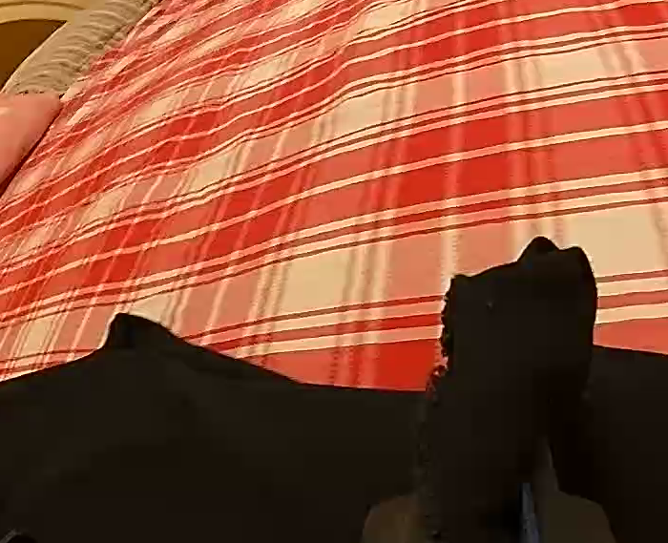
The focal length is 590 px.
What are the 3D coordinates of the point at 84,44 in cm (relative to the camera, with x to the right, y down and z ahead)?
(-63.4, -54.1, 126.1)

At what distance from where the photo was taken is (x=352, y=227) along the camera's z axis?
1.176 feet

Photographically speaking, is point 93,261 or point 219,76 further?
point 219,76

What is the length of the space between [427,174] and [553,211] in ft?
0.309

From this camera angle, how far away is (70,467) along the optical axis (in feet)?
1.161

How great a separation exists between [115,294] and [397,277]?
0.280 m

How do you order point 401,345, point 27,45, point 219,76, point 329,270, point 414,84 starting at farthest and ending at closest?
point 27,45 → point 219,76 → point 414,84 → point 329,270 → point 401,345

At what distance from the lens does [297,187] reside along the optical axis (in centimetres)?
42.7

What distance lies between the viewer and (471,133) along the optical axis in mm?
361

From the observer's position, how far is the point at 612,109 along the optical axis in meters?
0.312

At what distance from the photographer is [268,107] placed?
552 millimetres

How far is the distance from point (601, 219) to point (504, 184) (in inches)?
2.60

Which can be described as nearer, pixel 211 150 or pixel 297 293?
pixel 297 293

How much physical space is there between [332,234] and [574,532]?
0.971ft

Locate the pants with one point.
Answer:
[519,369]

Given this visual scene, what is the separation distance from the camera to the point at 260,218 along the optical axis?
1.399 ft

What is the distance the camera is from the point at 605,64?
0.343 m

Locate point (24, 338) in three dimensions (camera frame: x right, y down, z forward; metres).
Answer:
(-0.322, 0.062, 0.537)
